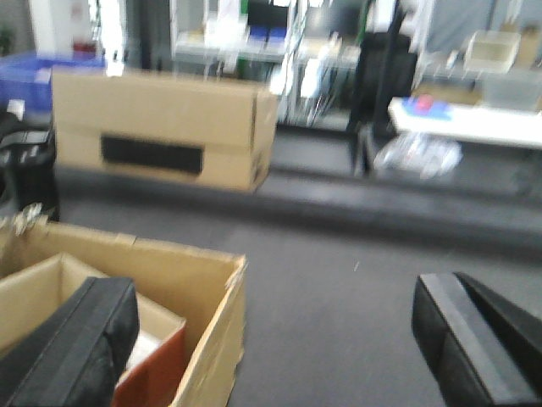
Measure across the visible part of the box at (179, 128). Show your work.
True size ≈ 51.7 cm
Opposite edges: (54, 114), (273, 139)
Size in the image = sqrt((273 - 54)^2 + (139 - 114)^2) = 220 px
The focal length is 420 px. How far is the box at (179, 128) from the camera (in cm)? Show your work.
Distance from the camera = focal length * true size / size in the image = 420 * 51.7 / 220 = 98.7 cm
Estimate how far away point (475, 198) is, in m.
1.15
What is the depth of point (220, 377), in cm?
45.1
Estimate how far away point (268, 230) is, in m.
0.94
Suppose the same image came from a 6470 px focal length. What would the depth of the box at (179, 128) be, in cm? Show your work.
Distance from the camera = focal length * true size / size in the image = 6470 * 51.7 / 220 = 1520.5 cm
